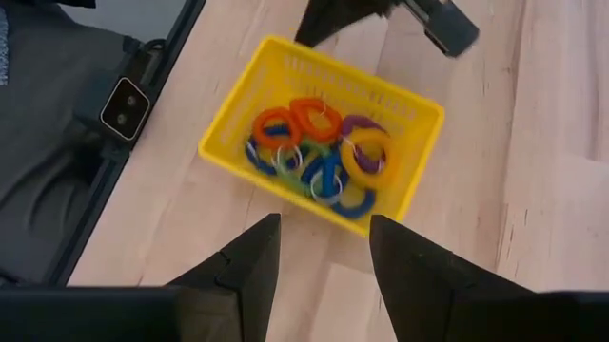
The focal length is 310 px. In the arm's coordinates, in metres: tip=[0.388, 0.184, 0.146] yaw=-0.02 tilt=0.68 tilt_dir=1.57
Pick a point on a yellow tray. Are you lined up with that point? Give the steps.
Yellow tray: pixel (229, 142)
Where the gripper would land if lowered vertically: (317, 253)
Error right in the picture ≈ -0.073 m
Error up in the picture ≈ 0.087 m
Picture right, in the arm's axes = (cos(yaw), sin(yaw)) = (cos(-0.02), sin(-0.02)) = (1.000, -0.020)
Picture up, in the arm's axes = (-sin(yaw), cos(yaw)) = (0.020, 1.000)
Move = error right × picture right + error up × picture up = -0.073 × (1.000, -0.020) + 0.087 × (0.020, 1.000) = (-0.071, 0.088) m
Goal = tip + move = (0.388, 0.184) + (-0.071, 0.088) = (0.317, 0.272) m
Distance to move = √((-0.071)² + 0.088²) = 0.113 m
Lined up (within 0.02 m)? 0.113 ≥ 0.02, so no
